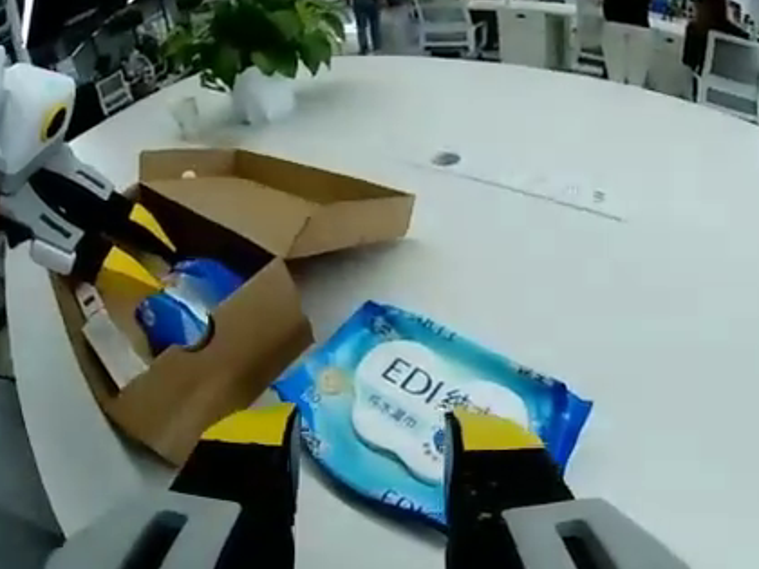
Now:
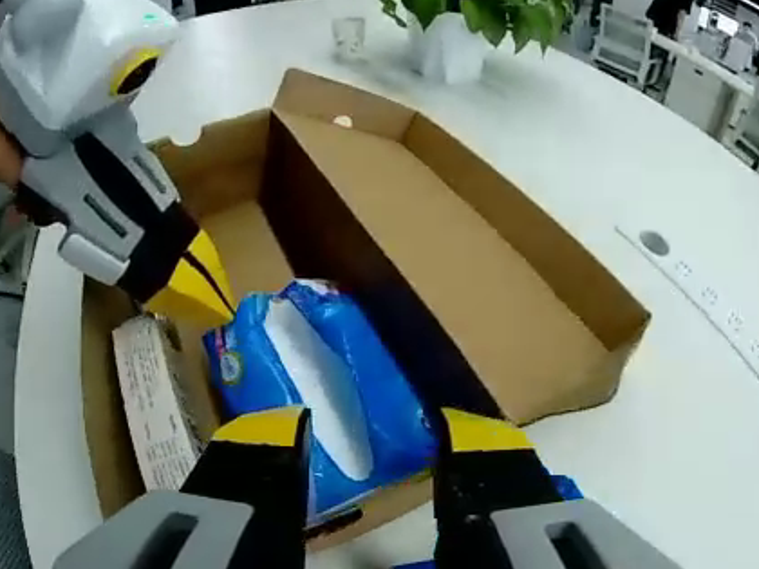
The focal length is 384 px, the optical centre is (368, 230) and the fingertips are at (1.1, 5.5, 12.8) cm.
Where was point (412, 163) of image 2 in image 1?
[246, 183]
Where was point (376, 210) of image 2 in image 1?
[225, 212]
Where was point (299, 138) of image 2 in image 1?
[162, 192]
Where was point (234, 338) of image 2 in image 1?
[148, 302]
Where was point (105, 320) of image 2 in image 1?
[75, 325]
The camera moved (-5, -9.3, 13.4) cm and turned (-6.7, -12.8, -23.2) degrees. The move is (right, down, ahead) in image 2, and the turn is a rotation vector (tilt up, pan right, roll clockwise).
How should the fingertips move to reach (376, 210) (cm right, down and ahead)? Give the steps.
Match in image 1: (225, 212)
Lens distortion: too large to triangulate
Depth by eye: about 22.2 cm
Right of the camera = (x - centre x) * depth / focal length = (376 - 368) * 22.2 / 384 = 0.5 cm
Down from the camera = (y - centre y) * depth / focal length = (210 - 230) * 22.2 / 384 = -1.2 cm
From the fingertips = (right, down, depth) - fingertips = (0.5, -1.2, 22.2) - (1.1, 5.5, 12.8) = (-0.6, -6.7, 9.4) cm
Between the fingers? no
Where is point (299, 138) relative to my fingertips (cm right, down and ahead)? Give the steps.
Match in image 1: (162, 192)
Lens distortion: too large to triangulate
Depth by eye: about 26.7 cm
Right of the camera: about -5.0 cm
Down from the camera: about -6.7 cm
From the fingertips = (right, down, depth) - fingertips = (-5.0, -6.7, 26.7) - (1.1, 5.5, 12.8) = (-6.1, -12.2, 13.9) cm
Between the fingers? no
